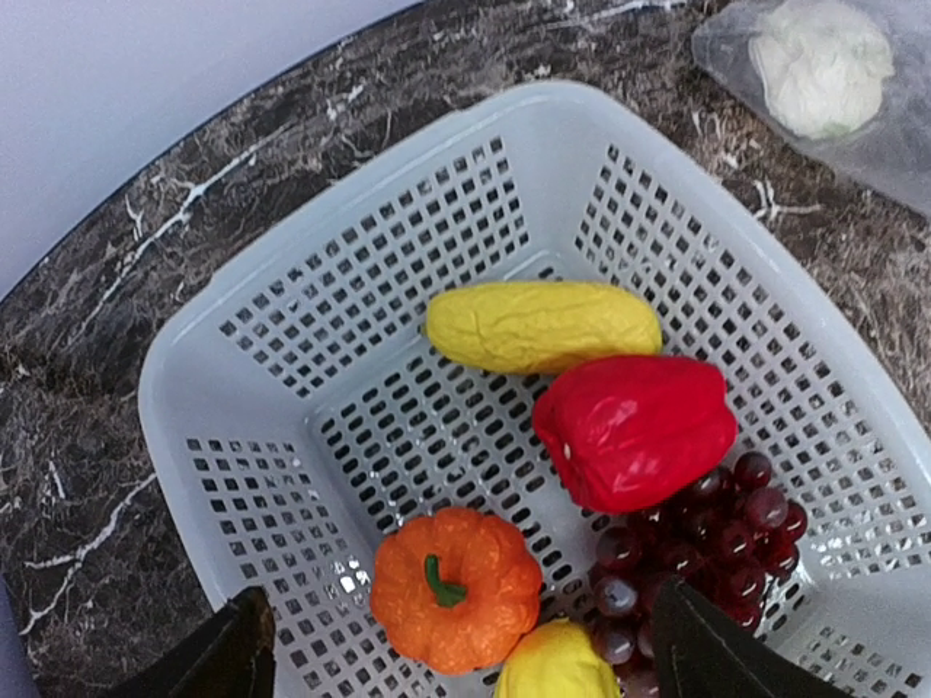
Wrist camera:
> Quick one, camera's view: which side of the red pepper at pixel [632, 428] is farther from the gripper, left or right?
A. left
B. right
B.
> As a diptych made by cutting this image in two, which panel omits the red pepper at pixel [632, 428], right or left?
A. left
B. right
A.
